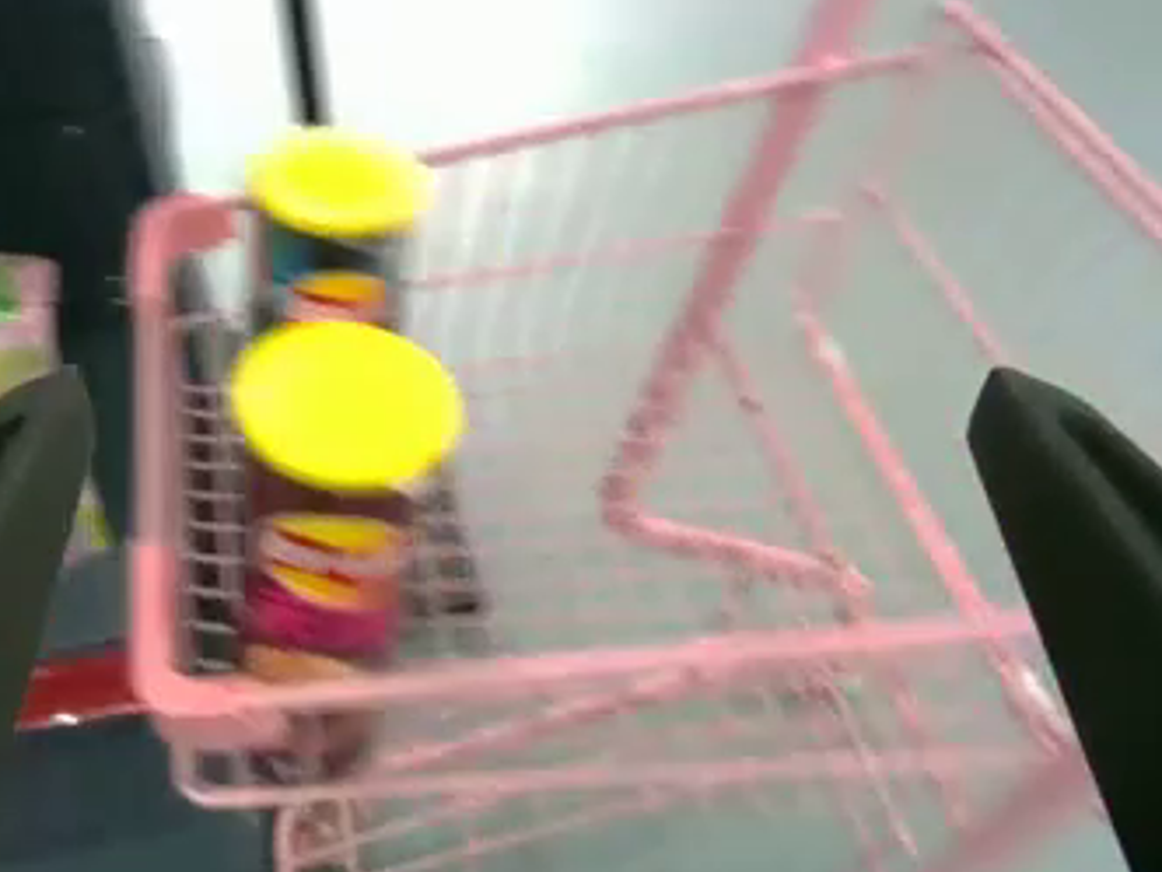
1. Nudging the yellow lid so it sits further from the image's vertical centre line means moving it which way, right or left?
Left
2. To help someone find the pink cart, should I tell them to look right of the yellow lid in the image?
Yes
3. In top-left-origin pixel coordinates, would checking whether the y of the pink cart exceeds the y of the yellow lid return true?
Yes
